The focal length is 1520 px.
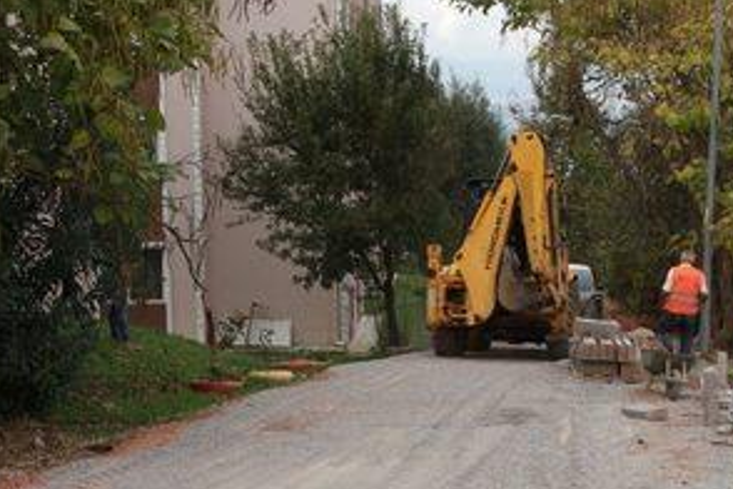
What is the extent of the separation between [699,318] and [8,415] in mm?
9762

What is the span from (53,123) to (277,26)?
28017 millimetres

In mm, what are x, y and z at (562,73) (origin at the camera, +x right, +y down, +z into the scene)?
(3891, -3401, 30144)

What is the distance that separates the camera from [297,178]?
31.7m

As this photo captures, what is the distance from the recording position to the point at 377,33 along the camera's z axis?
3140cm

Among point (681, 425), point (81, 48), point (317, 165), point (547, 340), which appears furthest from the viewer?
point (317, 165)

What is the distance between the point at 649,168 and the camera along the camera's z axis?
29.8m

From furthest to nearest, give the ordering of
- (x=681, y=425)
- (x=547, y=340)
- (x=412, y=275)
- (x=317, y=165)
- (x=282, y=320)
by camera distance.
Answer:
(x=412, y=275) > (x=282, y=320) > (x=317, y=165) > (x=547, y=340) > (x=681, y=425)

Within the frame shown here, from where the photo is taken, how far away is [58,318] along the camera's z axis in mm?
14887

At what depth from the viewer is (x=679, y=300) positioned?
1874 cm

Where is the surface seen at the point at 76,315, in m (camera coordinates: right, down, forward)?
(-2.83, 0.71, 15.26)

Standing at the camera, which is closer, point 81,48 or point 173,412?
point 81,48

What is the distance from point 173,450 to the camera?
13755mm

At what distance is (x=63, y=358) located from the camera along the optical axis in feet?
48.8

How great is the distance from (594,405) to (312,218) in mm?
15937

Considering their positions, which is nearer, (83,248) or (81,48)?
(81,48)

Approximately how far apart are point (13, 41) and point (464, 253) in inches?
525

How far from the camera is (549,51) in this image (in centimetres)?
3004

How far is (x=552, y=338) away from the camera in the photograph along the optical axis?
24321 mm

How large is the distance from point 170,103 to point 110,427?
25.1 metres

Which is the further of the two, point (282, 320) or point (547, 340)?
point (282, 320)

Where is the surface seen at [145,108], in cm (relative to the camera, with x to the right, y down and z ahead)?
(-172, -106, 1226)

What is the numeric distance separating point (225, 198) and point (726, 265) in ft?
38.3
